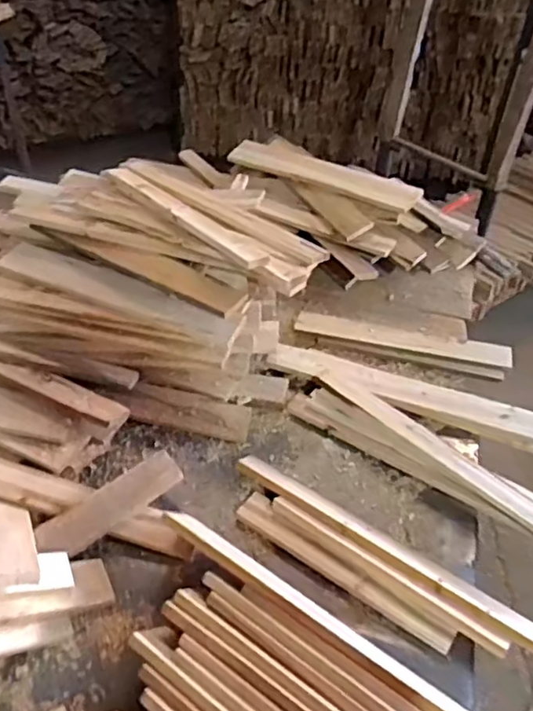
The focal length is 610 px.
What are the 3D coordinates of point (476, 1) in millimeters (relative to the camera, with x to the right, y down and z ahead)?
(791, -1334, 2302)

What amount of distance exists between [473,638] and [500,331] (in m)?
1.49

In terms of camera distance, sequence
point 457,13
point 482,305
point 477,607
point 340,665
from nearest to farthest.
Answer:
point 340,665 < point 477,607 < point 482,305 < point 457,13

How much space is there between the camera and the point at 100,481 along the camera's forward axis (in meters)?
0.95

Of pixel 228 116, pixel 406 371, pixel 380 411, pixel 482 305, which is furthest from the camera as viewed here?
pixel 228 116

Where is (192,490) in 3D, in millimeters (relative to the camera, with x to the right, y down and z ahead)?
(-112, 205, 938)

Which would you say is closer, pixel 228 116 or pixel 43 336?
pixel 43 336

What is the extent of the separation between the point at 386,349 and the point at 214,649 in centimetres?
64.0

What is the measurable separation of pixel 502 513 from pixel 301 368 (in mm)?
401

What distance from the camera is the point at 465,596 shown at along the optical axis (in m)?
0.78

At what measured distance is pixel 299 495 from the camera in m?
0.91

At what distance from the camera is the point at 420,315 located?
127.6 centimetres

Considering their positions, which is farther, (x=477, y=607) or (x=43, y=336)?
(x=43, y=336)

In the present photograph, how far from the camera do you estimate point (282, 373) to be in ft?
3.73

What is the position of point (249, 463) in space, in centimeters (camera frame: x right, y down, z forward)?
(-2.6, 16.4, 94.3)

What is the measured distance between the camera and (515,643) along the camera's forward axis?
0.75 meters

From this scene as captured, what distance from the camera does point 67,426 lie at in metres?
0.94

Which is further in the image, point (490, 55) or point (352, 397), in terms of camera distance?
point (490, 55)

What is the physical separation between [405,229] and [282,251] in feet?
1.26

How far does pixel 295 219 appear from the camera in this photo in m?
1.33

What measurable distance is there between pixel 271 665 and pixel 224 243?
612 millimetres

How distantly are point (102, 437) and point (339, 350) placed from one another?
0.48 metres

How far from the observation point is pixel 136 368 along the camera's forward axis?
1.06 m
